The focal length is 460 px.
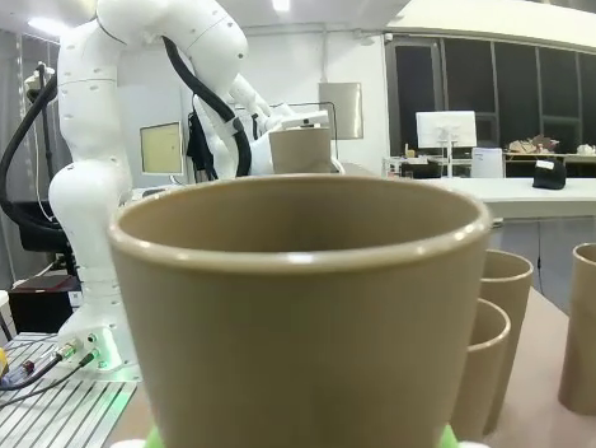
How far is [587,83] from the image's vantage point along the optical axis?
5.13 metres

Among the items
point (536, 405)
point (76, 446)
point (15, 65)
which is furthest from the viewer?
point (15, 65)

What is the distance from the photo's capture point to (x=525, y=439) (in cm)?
36.2

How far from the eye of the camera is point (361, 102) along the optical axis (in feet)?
19.50

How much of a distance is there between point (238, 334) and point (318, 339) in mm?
12

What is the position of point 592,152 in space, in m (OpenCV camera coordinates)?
(4.071, -1.051, 5.328)

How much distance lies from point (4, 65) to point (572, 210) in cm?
472.0

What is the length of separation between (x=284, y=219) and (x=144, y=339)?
0.200 feet

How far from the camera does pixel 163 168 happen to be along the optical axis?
3.26 metres

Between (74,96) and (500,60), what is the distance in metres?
5.89

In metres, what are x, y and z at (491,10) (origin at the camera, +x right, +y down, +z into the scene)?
(2.435, -2.685, 4.940)

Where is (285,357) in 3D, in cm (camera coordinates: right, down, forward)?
(-0.2, 2.0, 6.6)

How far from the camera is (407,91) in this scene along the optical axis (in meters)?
5.80

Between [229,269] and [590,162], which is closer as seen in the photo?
[229,269]

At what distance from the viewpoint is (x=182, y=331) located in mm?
69

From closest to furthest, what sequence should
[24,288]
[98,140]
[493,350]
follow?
1. [493,350]
2. [98,140]
3. [24,288]

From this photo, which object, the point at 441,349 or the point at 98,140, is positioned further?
the point at 98,140

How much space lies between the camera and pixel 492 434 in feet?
1.24

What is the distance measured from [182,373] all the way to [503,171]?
6277 millimetres

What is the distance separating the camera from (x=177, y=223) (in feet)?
0.36

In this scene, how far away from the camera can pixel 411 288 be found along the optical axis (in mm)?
66

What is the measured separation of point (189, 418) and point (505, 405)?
448mm

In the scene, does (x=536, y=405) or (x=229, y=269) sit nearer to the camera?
(x=229, y=269)
